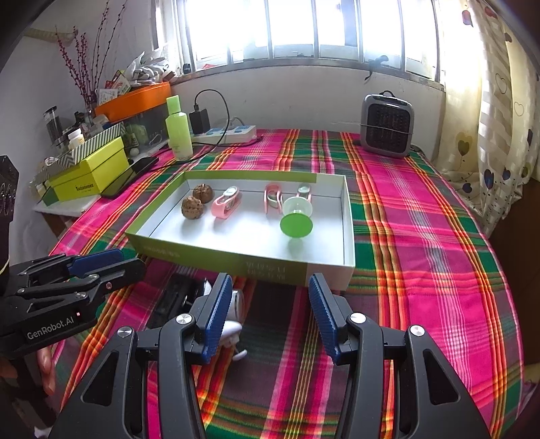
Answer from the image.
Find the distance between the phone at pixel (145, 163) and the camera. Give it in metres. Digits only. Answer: 0.423
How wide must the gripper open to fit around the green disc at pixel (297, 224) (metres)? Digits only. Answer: 0.033
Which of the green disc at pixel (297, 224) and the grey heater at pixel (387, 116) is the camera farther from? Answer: grey heater
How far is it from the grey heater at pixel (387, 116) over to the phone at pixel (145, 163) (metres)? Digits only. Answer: 0.553
